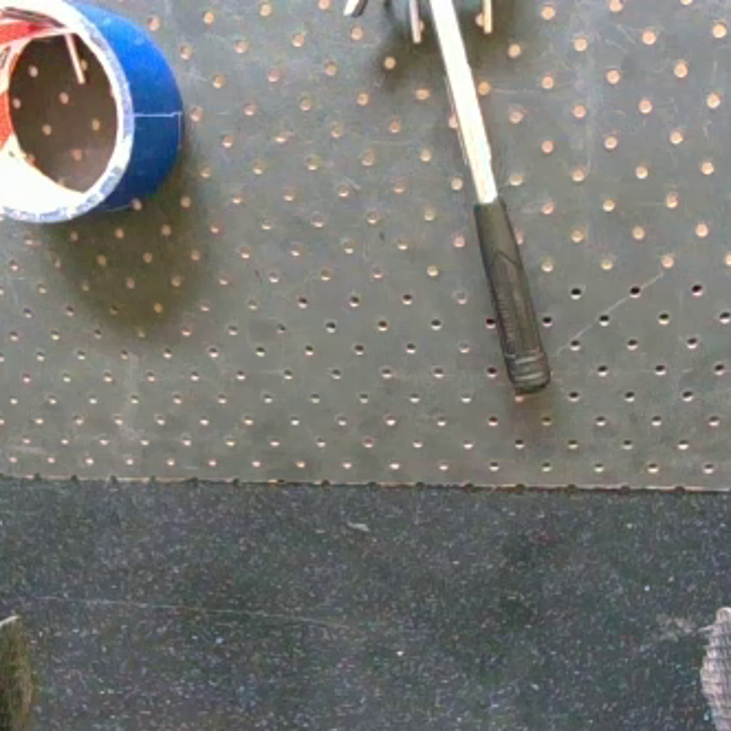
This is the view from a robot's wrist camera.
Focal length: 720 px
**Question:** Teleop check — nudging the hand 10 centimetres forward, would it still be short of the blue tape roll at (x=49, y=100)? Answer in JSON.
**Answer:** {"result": true}

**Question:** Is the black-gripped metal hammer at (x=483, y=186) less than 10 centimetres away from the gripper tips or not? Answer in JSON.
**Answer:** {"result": false}

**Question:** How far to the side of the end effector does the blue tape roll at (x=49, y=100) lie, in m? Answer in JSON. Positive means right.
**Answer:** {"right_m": -0.152}

